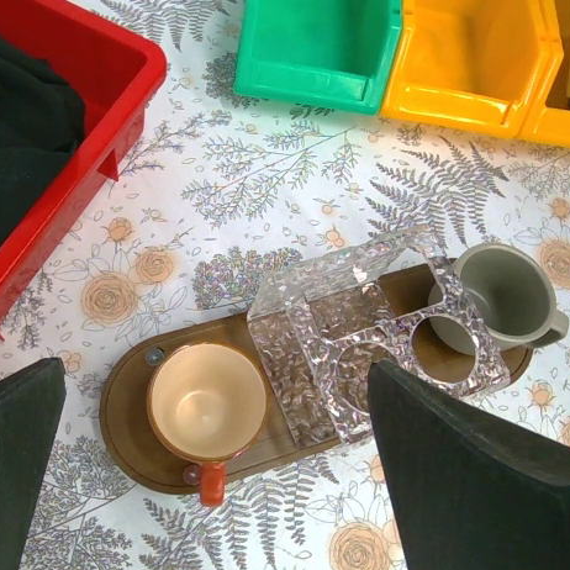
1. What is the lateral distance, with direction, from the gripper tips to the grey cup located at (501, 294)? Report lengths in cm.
Just about 19.1 centimeters right.
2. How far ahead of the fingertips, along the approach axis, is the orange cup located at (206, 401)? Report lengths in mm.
Close to 58 millimeters.
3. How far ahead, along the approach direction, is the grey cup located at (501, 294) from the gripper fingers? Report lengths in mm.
The grey cup located at (501, 294): 154 millimeters.
